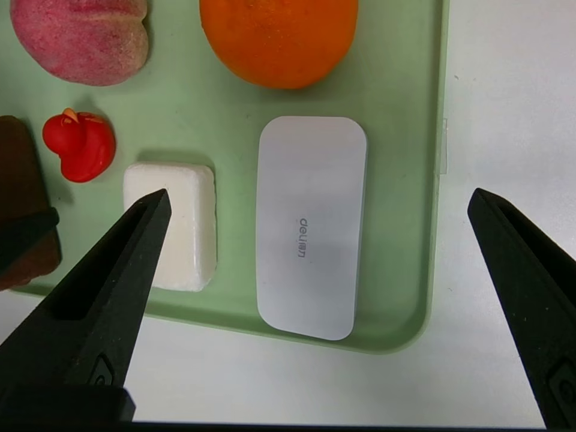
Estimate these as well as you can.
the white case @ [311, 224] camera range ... 22.0 cm
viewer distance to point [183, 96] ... 26.7 cm
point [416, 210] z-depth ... 22.9 cm
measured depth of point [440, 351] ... 23.9 cm
